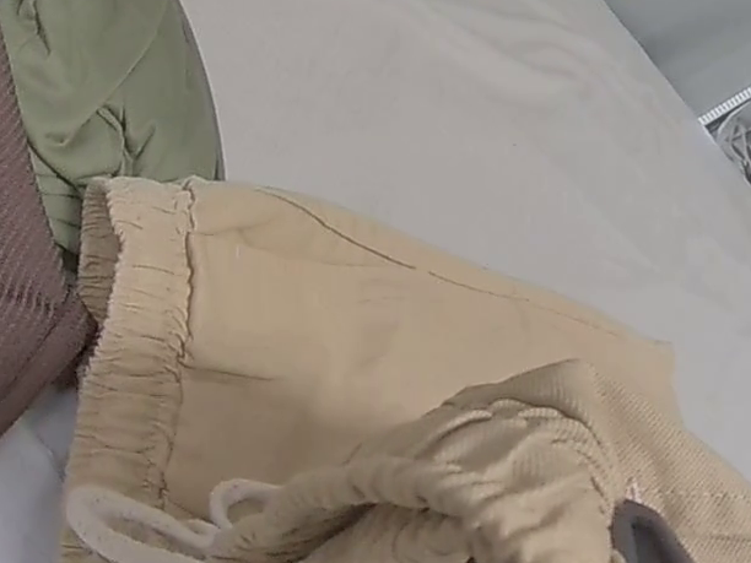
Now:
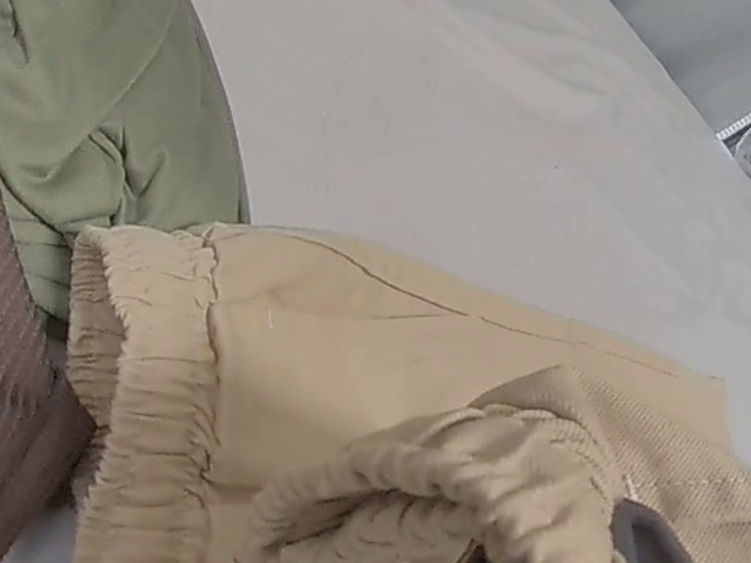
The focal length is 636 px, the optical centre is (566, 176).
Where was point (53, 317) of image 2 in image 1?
[67, 249]
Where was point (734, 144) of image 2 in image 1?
[716, 128]
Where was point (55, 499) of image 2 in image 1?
[64, 378]
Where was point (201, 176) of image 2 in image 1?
[185, 142]
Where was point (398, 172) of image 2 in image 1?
[360, 145]
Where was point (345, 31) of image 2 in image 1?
[317, 21]
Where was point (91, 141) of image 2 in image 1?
[98, 115]
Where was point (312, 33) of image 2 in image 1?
[287, 24]
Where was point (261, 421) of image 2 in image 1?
[223, 329]
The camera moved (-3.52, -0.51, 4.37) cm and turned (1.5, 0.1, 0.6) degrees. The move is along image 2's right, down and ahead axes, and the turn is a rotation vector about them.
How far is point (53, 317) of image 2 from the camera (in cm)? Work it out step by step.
Same point in image 1: (67, 249)
Lens distortion: too large to triangulate
Depth by eye ≈ 13.8 cm
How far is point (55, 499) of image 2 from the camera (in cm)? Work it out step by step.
Same point in image 1: (64, 378)
Lens distortion: too large to triangulate
Depth by eye ≈ 10.5 cm
